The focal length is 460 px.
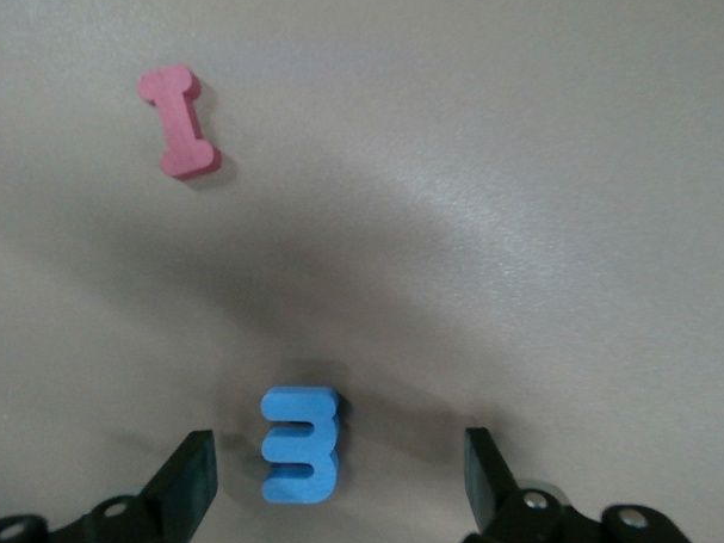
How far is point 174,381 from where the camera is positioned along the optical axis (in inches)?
6.05

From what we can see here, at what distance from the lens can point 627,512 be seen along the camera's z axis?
99 millimetres

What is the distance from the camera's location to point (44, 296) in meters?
0.15

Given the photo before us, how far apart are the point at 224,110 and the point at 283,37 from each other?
2.9 cm

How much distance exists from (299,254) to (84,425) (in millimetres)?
93

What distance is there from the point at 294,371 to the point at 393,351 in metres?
0.03

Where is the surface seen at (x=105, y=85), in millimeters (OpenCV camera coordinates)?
(-82, -59, 148)

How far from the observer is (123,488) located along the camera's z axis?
15.7cm

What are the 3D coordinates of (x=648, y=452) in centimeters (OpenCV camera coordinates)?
(9.6, 6.1, 15.1)

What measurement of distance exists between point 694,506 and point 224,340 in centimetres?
16.7

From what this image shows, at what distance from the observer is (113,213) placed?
150mm

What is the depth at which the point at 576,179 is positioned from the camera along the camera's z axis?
14.6 centimetres

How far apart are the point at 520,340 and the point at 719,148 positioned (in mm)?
88

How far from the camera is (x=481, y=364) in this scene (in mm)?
151

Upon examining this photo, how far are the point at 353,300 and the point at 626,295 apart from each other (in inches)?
3.51

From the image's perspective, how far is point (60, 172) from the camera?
0.15 metres

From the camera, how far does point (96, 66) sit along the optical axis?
14.7cm

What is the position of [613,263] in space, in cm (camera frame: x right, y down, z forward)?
(8.2, -0.3, 14.7)
